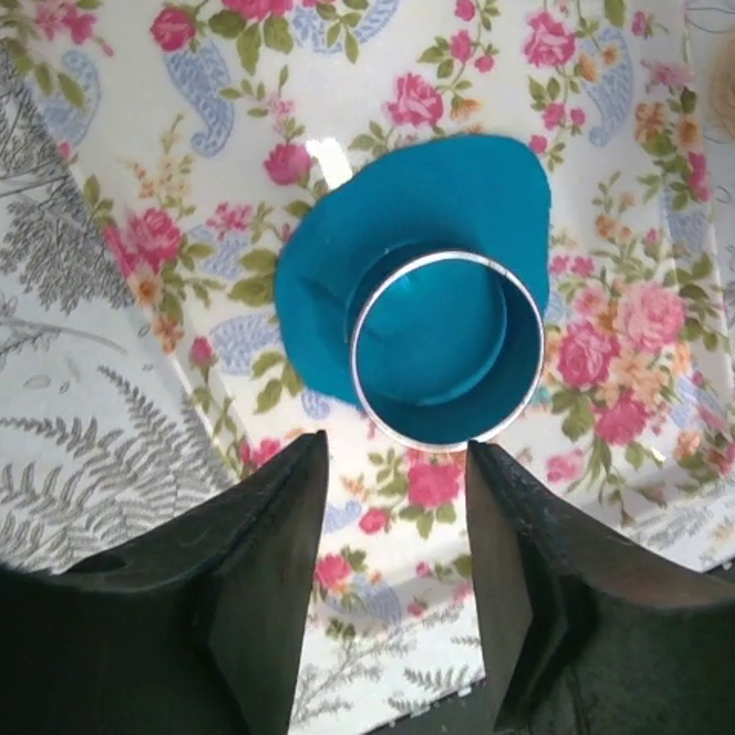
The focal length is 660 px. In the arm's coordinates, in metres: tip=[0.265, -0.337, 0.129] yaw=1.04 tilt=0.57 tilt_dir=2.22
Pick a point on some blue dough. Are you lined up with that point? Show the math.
Blue dough: pixel (452, 195)
Going straight down, the gripper lands at: (323, 326)
Gap right in the image ≈ 0.050 m
Gap up in the image ≈ 0.048 m
Image right, in the arm's axes = (cos(yaw), sin(yaw)) = (cos(1.04), sin(1.04)) = (0.506, 0.862)
Image up, in the arm's axes = (-sin(yaw), cos(yaw)) = (-0.862, 0.506)
Move = gap right × image right + gap up × image up = 0.050 × (0.506, 0.862) + 0.048 × (-0.862, 0.506) = (-0.016, 0.067) m
New position = tip + move = (0.265, -0.337) + (-0.016, 0.067) = (0.249, -0.270) m
Distance to move = √((-0.016)² + 0.067²) = 0.069 m
Lined up (within 0.02 m)? 0.069 ≥ 0.02, so no
